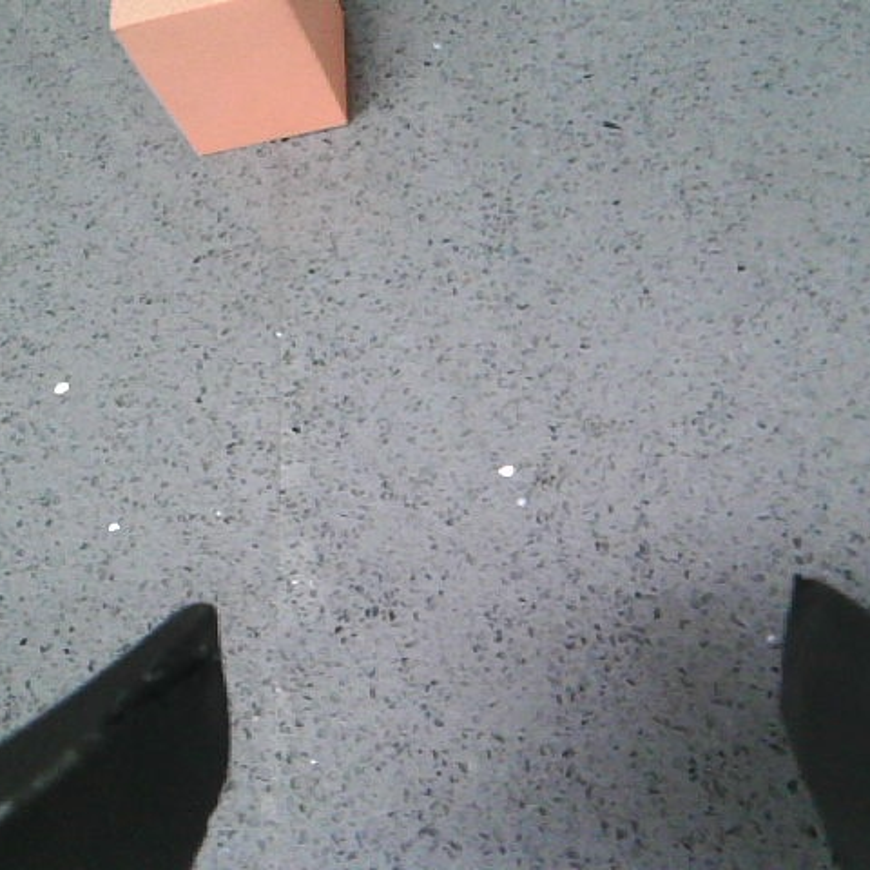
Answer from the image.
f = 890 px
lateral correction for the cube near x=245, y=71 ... Left.
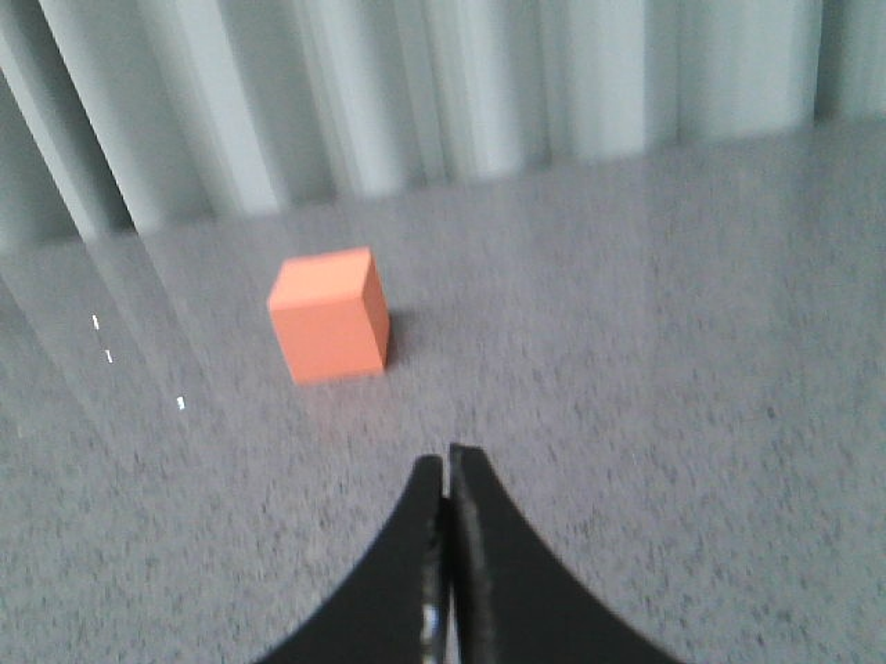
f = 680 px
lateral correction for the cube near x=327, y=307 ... Left.
